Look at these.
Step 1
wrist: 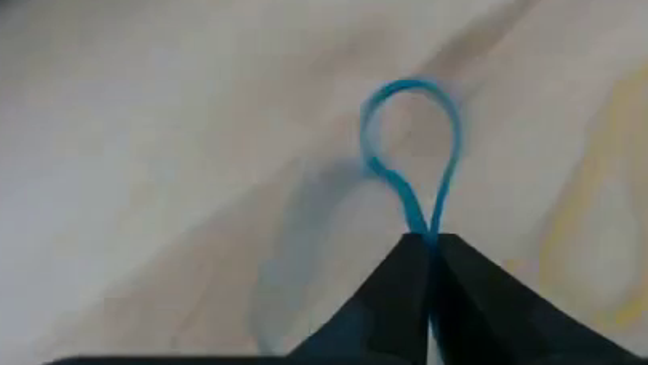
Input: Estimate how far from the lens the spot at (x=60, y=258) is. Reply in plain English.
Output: Close to 163 mm.
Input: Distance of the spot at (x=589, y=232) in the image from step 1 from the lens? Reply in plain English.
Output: Roughly 139 mm.
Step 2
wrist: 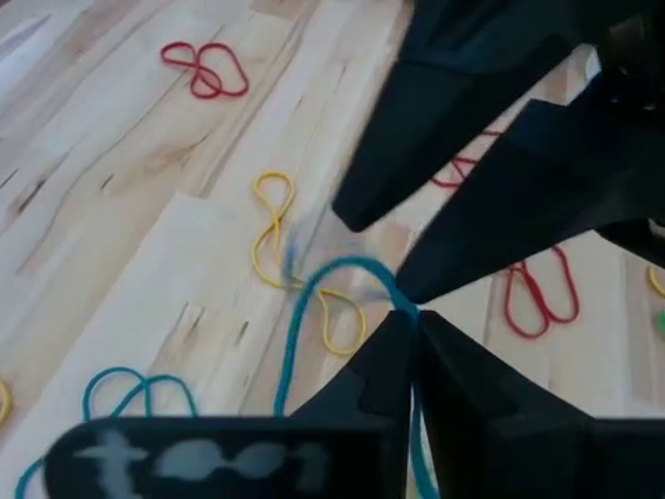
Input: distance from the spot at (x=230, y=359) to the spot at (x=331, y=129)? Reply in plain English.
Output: Roughly 192 mm in a straight line.
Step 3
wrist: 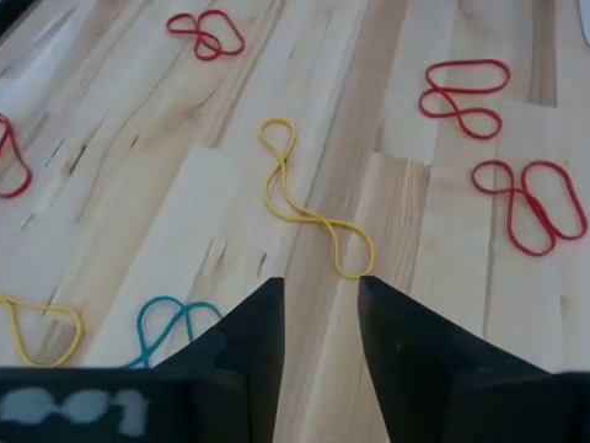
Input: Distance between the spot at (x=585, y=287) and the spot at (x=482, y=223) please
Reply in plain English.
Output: They're about 70 mm apart.
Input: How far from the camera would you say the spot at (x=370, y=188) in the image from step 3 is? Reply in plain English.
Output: The spot at (x=370, y=188) in the image from step 3 sits about 281 mm away.
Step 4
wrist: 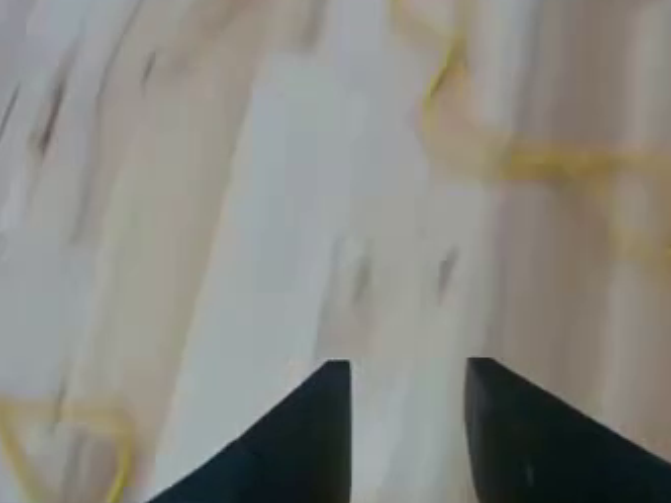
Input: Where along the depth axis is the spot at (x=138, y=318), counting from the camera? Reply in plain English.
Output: Its depth is about 225 mm.
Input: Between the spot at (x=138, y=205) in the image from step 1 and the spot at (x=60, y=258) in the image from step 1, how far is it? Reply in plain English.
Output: Straight line: 27 mm.
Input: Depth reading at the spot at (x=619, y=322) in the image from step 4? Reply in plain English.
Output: About 192 mm from the camera.
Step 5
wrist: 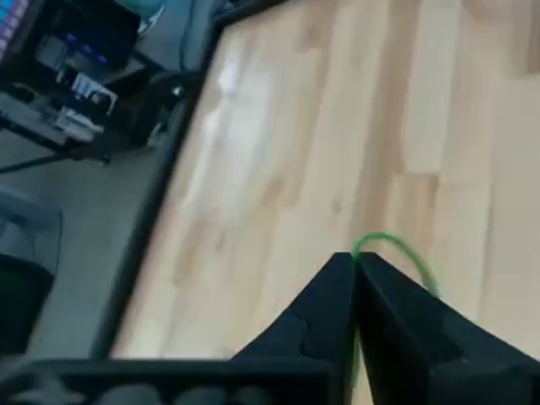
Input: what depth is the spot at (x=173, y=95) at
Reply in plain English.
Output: Looks like 747 mm.
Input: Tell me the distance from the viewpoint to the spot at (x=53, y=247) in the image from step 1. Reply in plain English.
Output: Close to 163 mm.
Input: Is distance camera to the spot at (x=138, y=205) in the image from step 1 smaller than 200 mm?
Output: yes
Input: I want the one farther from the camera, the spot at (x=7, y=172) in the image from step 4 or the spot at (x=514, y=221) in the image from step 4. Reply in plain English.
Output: The spot at (x=7, y=172) in the image from step 4 is further away.
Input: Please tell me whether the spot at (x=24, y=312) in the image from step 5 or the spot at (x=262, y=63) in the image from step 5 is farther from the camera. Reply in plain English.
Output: It's the spot at (x=24, y=312) in the image from step 5.
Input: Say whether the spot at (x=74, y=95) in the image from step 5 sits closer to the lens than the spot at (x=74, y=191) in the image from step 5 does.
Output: yes
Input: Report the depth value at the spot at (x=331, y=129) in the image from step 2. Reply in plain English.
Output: It's about 354 mm away.
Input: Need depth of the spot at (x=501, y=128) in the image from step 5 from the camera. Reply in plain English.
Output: It's roughly 353 mm from the lens.
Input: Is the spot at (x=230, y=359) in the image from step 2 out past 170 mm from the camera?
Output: yes
